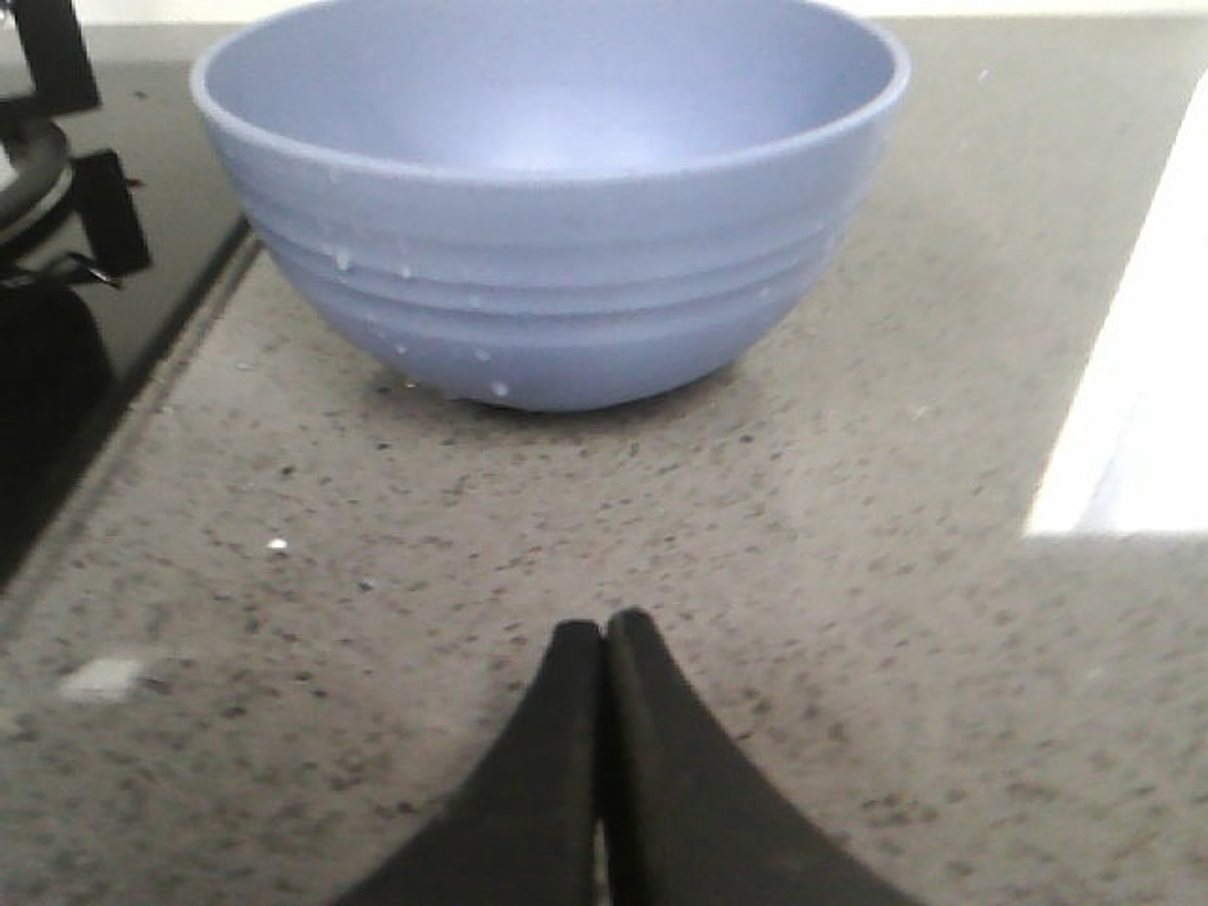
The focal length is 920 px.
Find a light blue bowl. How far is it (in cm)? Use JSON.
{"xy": [548, 202], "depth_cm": 15.5}
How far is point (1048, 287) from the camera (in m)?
0.272
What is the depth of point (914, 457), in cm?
20.8
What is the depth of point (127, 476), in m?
0.199
